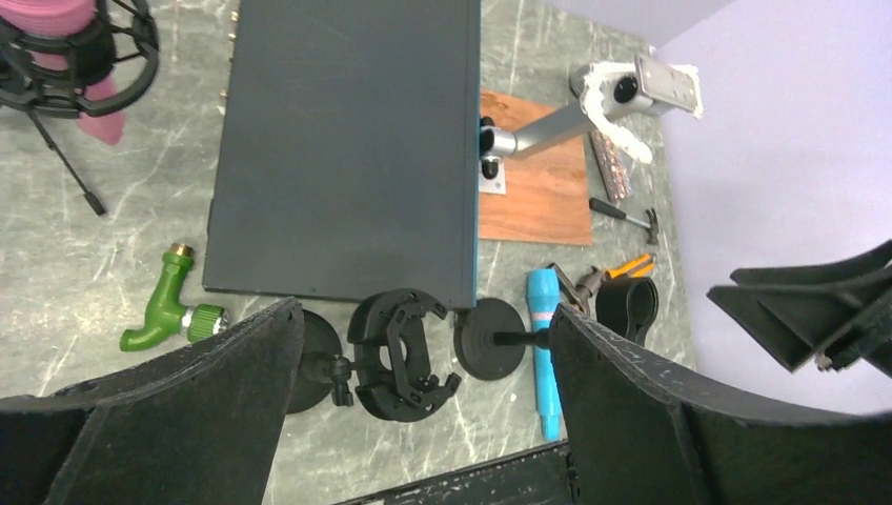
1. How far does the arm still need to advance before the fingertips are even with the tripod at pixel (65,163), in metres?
That'd be 0.236 m.
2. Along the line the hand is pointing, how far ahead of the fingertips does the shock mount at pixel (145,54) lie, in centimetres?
I'd say 16.2 cm.
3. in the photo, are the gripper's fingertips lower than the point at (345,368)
No.
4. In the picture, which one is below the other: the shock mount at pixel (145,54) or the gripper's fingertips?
The gripper's fingertips appear below the shock mount at pixel (145,54) in the picture.
